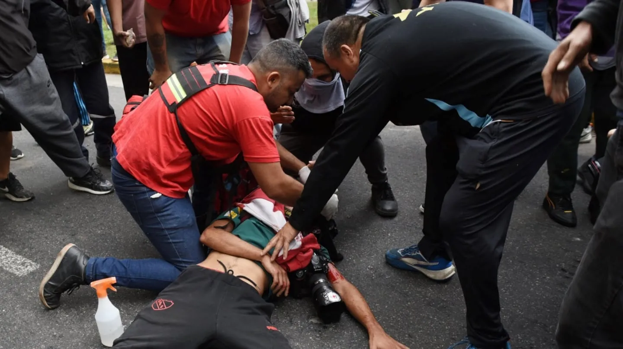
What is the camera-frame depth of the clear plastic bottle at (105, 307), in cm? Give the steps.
Opposite edges: (100, 279), (110, 347)
Real span parallel to the image plane ~ 28.6 cm
Span in pixels = sqrt((110 - 100)**2 + (347 - 279)**2) = 69 px
Focal length ~ 490 px
Distance from the camera = focal length * real span / span in pixels = 490 * 28.6 / 69 = 203.1 cm
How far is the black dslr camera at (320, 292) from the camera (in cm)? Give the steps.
Opposite edges: (313, 252), (338, 321)
Real span parallel to the image plane ~ 34.1 cm
Span in pixels = sqrt((338 - 313)**2 + (321 - 252)**2) = 73 px
Distance from the camera = focal length * real span / span in pixels = 490 * 34.1 / 73 = 228.9 cm
